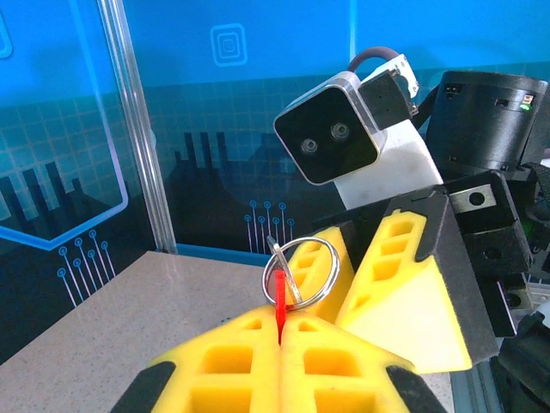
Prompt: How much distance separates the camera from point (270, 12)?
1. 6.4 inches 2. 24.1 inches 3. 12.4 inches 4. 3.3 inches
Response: 2.

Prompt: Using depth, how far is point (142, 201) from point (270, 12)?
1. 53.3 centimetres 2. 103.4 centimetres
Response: 1.

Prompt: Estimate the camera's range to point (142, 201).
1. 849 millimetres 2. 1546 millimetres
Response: 1.

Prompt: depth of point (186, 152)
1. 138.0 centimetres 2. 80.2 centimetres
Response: 2.

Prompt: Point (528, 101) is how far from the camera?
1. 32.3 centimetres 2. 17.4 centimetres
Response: 2.

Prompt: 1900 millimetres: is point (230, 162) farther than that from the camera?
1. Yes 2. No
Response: 2.

